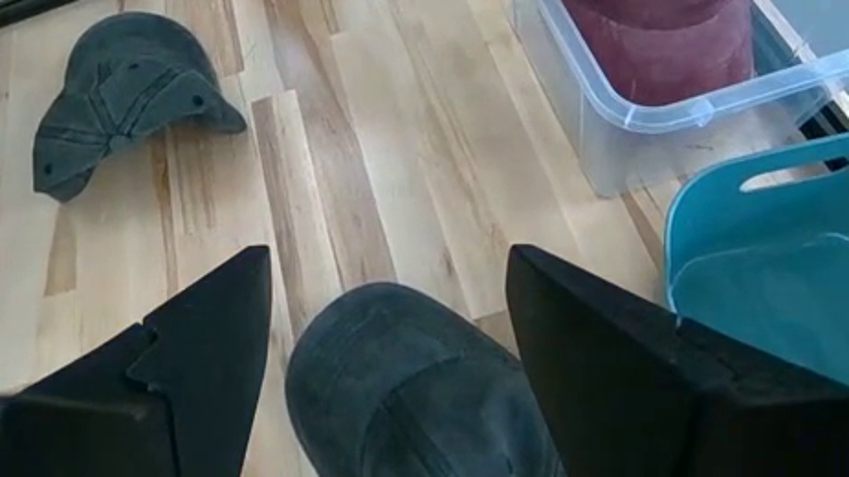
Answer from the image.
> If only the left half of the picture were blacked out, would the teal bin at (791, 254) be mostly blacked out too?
no
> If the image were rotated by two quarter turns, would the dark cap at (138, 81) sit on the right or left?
right
